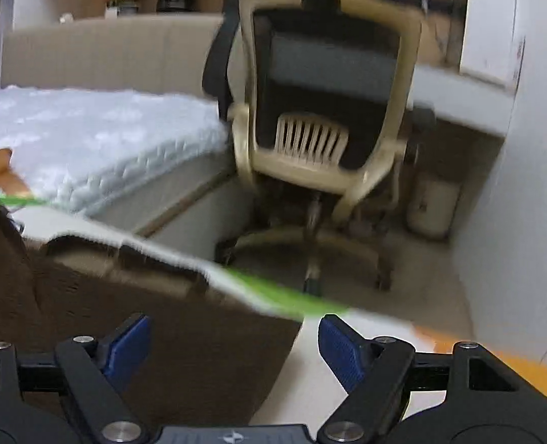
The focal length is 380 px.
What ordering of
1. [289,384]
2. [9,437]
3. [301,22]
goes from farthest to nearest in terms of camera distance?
[301,22], [289,384], [9,437]

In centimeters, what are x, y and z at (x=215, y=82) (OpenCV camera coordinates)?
(-15.5, -38.7, 98.5)

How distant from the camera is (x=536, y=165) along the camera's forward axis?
906mm

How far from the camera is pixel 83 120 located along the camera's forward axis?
87.1 centimetres

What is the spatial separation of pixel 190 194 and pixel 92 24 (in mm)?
1023

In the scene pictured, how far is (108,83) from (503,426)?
5.365ft

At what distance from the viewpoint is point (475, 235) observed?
1.336m

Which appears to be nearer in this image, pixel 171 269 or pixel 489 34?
pixel 171 269

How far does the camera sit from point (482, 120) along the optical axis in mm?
1172

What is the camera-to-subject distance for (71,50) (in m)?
1.370

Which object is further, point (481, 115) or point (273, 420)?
point (481, 115)

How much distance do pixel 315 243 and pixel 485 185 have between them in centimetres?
75.0

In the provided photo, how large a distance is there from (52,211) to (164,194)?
1.363 ft

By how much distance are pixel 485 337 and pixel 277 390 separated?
3.478 ft

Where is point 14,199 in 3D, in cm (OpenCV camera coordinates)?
(-34.6, -3.4, 42.1)

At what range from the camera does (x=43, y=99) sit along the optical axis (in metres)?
1.158

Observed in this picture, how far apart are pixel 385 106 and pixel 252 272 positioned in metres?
0.684

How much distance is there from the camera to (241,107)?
40.40 inches

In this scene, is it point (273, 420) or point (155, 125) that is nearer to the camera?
point (273, 420)

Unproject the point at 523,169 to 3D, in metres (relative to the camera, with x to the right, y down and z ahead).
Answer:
(0.791, -0.168, 0.991)

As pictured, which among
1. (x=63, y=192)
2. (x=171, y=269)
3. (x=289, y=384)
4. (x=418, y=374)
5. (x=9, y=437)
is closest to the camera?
(x=9, y=437)

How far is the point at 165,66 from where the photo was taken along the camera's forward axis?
1.308 meters

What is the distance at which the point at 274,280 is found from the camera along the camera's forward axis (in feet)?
4.045
